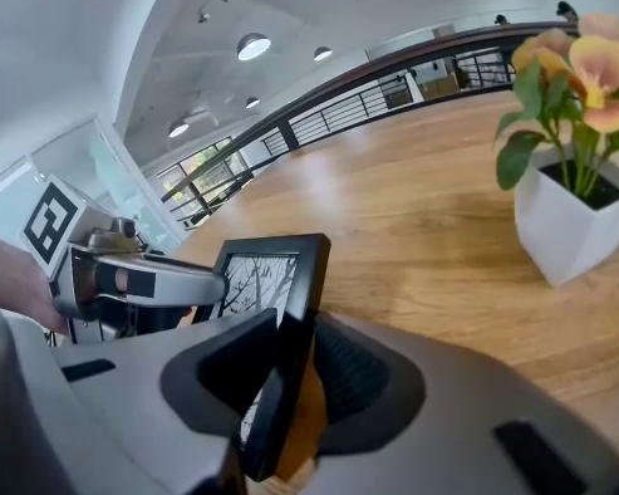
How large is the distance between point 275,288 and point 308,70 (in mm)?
6370

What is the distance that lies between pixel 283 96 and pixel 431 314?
21.732 feet

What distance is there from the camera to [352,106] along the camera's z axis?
453.2 centimetres

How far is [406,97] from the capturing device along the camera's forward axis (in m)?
3.91

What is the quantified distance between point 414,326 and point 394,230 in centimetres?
9.8

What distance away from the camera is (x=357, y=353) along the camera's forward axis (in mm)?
75

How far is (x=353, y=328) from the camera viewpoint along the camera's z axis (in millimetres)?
89

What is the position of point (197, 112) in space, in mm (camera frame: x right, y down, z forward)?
(-2783, -3313, 3514)

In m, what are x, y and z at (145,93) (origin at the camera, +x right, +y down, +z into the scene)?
(-3.203, -2.901, 2.146)

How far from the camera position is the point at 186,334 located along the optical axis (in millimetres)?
71

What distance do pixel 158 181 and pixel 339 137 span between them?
5.04 m

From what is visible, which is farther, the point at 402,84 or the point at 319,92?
the point at 402,84

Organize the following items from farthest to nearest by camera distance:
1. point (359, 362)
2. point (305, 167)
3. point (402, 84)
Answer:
point (402, 84), point (305, 167), point (359, 362)

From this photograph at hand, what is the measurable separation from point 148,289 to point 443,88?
6.20 metres

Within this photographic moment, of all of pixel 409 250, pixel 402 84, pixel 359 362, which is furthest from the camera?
pixel 402 84

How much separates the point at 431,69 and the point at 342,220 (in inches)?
258.65

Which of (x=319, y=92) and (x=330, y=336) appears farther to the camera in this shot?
(x=319, y=92)

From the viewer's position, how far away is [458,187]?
0.18 m

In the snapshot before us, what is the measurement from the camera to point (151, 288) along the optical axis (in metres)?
0.11

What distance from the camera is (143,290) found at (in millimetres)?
109

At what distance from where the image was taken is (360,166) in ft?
1.10

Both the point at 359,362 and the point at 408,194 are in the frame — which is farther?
the point at 408,194

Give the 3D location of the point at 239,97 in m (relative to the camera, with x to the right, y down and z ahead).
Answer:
(-2.007, -4.310, 4.216)
